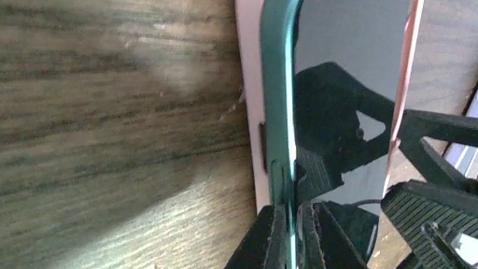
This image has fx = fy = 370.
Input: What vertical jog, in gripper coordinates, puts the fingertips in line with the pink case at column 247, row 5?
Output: Up 2.2 in.
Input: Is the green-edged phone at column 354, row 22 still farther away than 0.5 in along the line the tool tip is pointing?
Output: Yes.
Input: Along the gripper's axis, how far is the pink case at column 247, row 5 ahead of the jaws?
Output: ~0.3 in.
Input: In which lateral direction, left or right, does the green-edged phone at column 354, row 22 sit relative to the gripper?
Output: Right.
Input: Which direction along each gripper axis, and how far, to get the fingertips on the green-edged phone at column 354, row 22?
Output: Right 0.6 in, up 1.8 in, forward 1.0 in.
